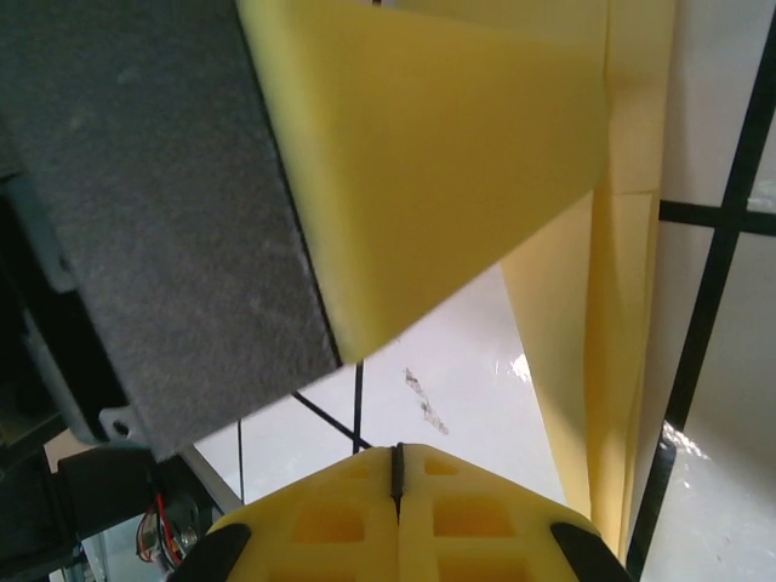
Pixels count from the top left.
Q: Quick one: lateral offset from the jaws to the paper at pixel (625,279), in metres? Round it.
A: 0.05 metres right
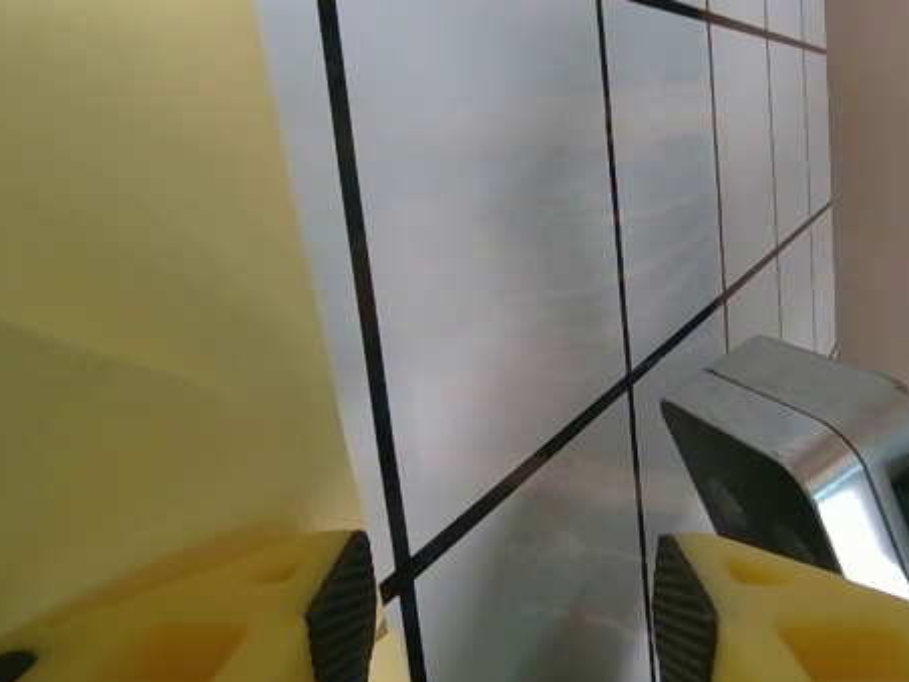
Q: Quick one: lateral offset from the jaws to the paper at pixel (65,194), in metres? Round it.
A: 0.04 metres left
